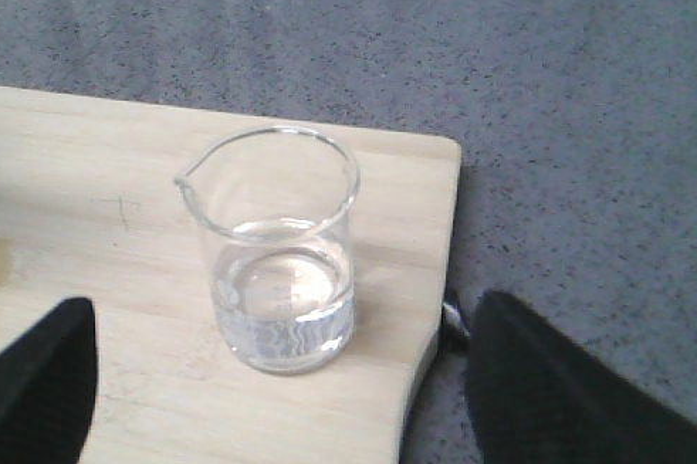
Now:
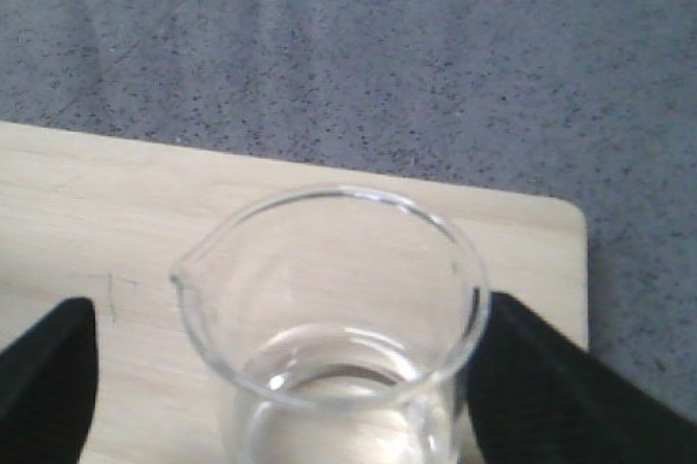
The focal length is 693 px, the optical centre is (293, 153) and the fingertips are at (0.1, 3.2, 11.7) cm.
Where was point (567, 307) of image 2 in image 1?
[440, 209]
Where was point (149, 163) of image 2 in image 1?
[141, 119]
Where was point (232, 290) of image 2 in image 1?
[213, 192]
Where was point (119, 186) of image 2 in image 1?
[120, 137]
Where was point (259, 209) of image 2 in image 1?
[227, 140]
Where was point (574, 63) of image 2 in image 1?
[477, 31]
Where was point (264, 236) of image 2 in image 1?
[232, 159]
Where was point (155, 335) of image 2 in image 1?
[156, 237]
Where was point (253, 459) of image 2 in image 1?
[228, 283]
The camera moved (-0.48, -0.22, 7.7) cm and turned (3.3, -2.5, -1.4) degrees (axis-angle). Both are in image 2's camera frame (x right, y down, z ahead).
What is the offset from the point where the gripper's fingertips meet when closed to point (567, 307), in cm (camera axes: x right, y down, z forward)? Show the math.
In image 1: (440, 209)
Lens distortion: small
Corrected for the turn = (440, 209) rotated by (-3.3, 2.5, 1.4) degrees = (471, 254)
Parallax in x = 471 - 567 = -96 px
Pixels from centre = 471 - 293 = 178 px
Depth = (focal length * move right - pixels from centre * move ahead) / parallax = (693 * (-0.48) - 178 * 7.7) / (-96) = (-332.64 - 1370.6) / (-96) = -1703.24 / (-96) = 17.7 cm
Right of the camera = (x - centre x) * depth / focal length = (567 - 293) * 17.7 / 693 = 7.0 cm
Down from the camera = (y - centre y) * depth / focal length = (307 - 153) * 17.7 / 693 = 3.9 cm
From the fingertips = (right, down, depth) - fingertips = (7.0, 3.9, 17.7) - (0.1, 3.2, 11.7) = (6.9, 0.7, 6.0) cm
If I closed now, would that point be between the fingertips? no
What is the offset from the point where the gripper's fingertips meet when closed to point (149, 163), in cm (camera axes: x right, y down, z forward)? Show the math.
In image 1: (141, 119)
Lens distortion: small
Corrected for the turn = (141, 119) rotated by (-3.3, 2.5, 1.4) degrees = (173, 156)
Parallax in x = 173 - 149 = 24 px
Pixels from centre = 173 - 293 = -120 px
Depth = (focal length * move right - pixels from centre * move ahead) / parallax = (693 * (-0.48) - (-120) * 7.7) / 24 = (-332.64 - (-924)) / 24 = 591.36 / 24 = 24.6 cm
Right of the camera = (x - centre x) * depth / focal length = (149 - 293) * 24.6 / 693 = -5.1 cm
Down from the camera = (y - centre y) * depth / focal length = (163 - 153) * 24.6 / 693 = 0.4 cm
From the fingertips = (right, down, depth) - fingertips = (-5.1, 0.4, 24.6) - (0.1, 3.2, 11.7) = (-5.2, -2.8, 12.9) cm
If I closed now, would that point be between the fingertips? no
